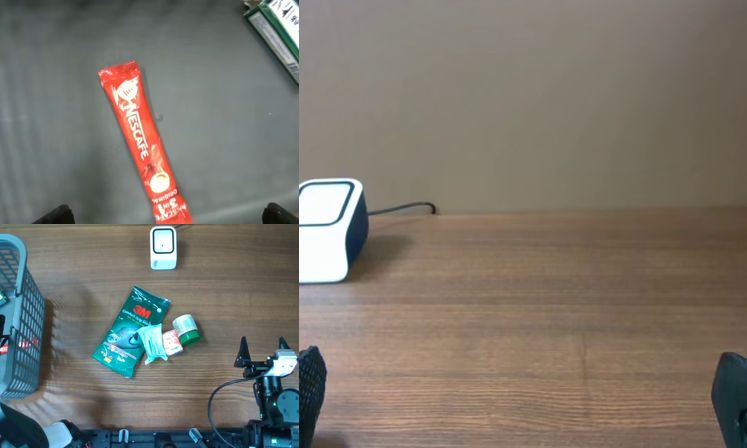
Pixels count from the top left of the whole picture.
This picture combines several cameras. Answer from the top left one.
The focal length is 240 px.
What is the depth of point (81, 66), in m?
0.197
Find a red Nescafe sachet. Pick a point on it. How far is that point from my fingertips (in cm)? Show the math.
Where the fingertips would meet: at (167, 217), depth ≈ 9.5 cm
Red Nescafe sachet: at (146, 147), depth ≈ 21.1 cm
Forward = object depth - fingertip depth = 21.1 - 9.5 = 11.6 cm
Right of the fingertips ≈ -2.0 cm
Down from the fingertips ≈ -2.1 cm
Total distance = sqrt(forward^2 + right^2 + down^2) = sqrt(11.6^2 + (-2.0)^2 + (-2.1)^2) = 12.0 cm
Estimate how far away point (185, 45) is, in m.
0.212
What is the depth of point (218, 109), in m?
0.226
